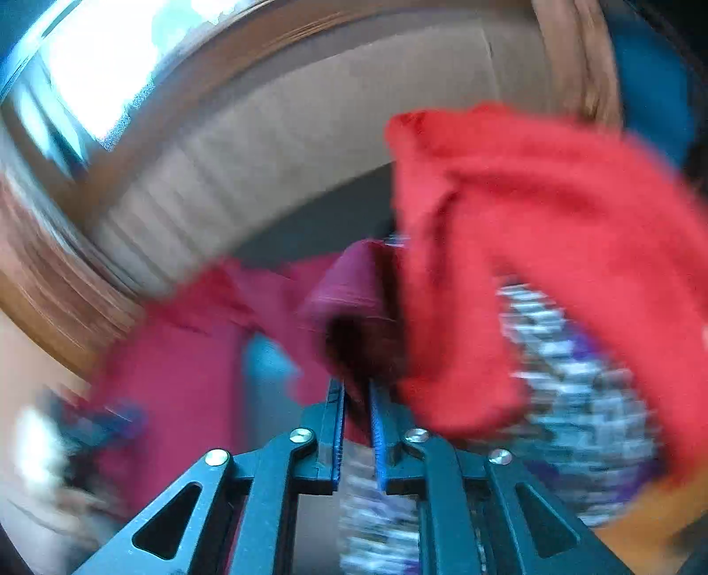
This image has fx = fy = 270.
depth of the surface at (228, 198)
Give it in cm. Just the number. 60.9
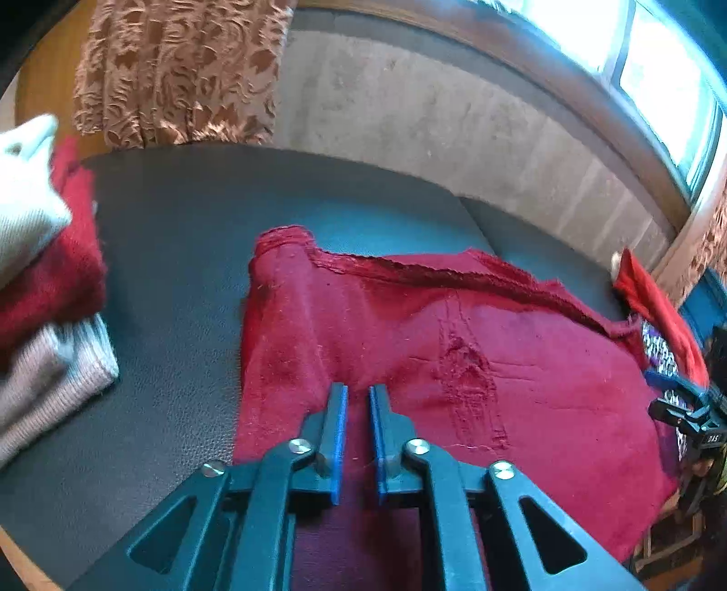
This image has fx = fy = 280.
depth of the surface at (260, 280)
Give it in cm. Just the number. 13.7
